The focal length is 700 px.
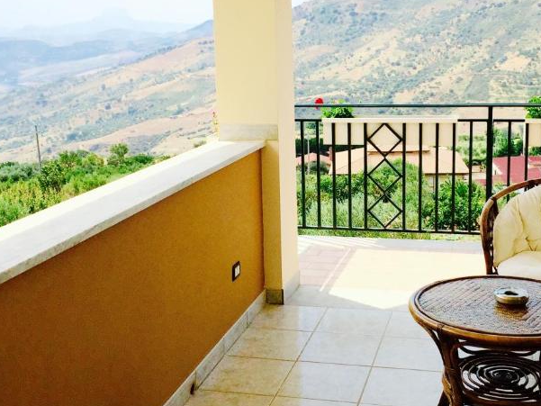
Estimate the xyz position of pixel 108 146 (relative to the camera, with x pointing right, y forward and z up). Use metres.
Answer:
(-1.01, 4.46, 0.36)

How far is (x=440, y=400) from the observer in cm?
282

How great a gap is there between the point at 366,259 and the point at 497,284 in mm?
2096

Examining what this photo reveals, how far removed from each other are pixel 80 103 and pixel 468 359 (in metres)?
3.65

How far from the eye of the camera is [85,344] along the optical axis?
2.33 meters

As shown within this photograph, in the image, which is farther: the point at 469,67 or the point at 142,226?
the point at 469,67

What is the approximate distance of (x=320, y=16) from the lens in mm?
13521

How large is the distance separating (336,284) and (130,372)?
209 cm

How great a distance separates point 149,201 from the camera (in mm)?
2649

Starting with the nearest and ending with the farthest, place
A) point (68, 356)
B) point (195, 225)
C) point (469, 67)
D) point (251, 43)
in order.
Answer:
point (68, 356), point (195, 225), point (251, 43), point (469, 67)

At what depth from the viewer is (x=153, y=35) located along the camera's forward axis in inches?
311

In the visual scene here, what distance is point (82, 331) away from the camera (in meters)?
2.31

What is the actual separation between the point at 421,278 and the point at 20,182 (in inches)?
97.6

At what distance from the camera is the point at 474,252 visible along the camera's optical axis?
497 centimetres

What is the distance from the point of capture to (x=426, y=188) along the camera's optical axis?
6750mm

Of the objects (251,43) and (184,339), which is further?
(251,43)

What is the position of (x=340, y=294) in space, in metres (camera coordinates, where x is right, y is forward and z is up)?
(0.43, 4.31, -0.56)

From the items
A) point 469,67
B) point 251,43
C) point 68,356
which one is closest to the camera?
point 68,356

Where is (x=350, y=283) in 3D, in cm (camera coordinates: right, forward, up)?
(52, 450, -51)

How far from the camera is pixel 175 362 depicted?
3.01 m

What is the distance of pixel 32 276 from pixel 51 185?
1893mm

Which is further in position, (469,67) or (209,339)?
(469,67)

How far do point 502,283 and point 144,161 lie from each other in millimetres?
2371
